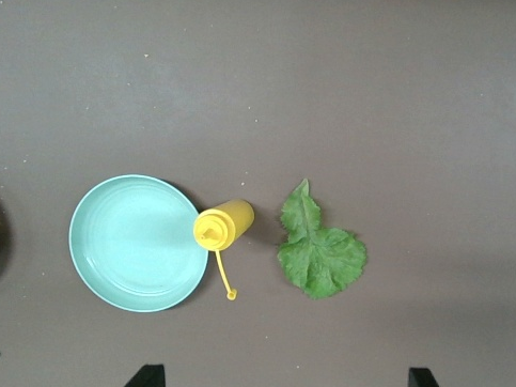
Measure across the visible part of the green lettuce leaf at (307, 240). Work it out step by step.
Physical span ≈ 14.3 cm
Edge pixels: (282, 212), (347, 285)
Span in the image = √((347 - 282)² + (285 - 212)²) = 98 px
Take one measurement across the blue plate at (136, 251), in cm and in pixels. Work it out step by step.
Physical span ≈ 19.5 cm
Edge pixels: (120, 177), (153, 310)
Span in the image = √((153 - 120)² + (310 - 177)²) = 137 px
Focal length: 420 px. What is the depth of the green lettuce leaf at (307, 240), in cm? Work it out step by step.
Depth = focal length · physical span / span in the image = 420 · 14.3 / 98 = 61.3 cm
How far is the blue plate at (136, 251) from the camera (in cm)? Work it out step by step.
Depth = focal length · physical span / span in the image = 420 · 19.5 / 137 = 59.8 cm
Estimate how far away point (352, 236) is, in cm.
59.2
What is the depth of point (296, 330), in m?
0.627
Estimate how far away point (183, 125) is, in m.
0.576
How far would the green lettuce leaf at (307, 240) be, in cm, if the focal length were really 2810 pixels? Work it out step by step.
Depth = focal length · physical span / span in the image = 2810 · 14.3 / 98 = 410.0 cm
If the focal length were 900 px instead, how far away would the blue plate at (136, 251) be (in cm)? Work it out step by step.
Depth = focal length · physical span / span in the image = 900 · 19.5 / 137 = 128.1 cm
